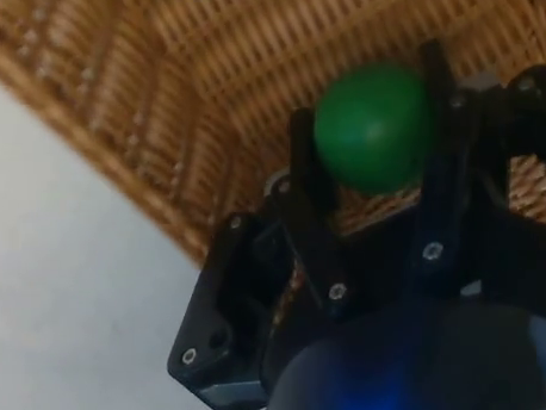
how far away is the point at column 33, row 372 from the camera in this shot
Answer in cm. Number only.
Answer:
46.2
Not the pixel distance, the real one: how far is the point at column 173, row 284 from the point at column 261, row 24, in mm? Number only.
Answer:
177
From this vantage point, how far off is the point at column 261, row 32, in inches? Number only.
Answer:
11.0
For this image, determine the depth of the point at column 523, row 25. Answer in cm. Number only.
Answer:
28.0
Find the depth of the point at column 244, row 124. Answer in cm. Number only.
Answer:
30.9
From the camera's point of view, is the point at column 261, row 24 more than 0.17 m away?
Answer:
Yes.
